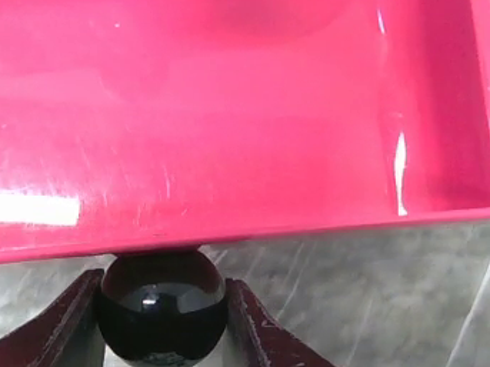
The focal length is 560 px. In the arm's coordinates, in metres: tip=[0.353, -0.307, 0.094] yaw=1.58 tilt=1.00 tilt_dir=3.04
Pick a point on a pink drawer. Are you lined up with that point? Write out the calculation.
Pink drawer: at (166, 90)
Where the gripper would land if lowered straight down: (168, 288)
Offset right in the image ~ 0.000 m
Offset up in the image ~ 0.055 m
Image right, in the arm's axes = (cos(yaw), sin(yaw)) = (cos(1.58), sin(1.58)) = (-0.009, 1.000)
Image up, in the arm's axes = (-sin(yaw), cos(yaw)) = (-1.000, -0.009)
Move = offset right * image right + offset up * image up = 0.000 * (-0.009, 1.000) + 0.055 * (-1.000, -0.009) = (-0.055, 0.000) m
New position = tip + move = (0.353, -0.307) + (-0.055, 0.000) = (0.298, -0.307) m
Length of the move = sqrt((-0.055)**2 + 0.000**2) = 0.055 m
Lined up (within 0.02 m)? 0.055 >= 0.02, so no
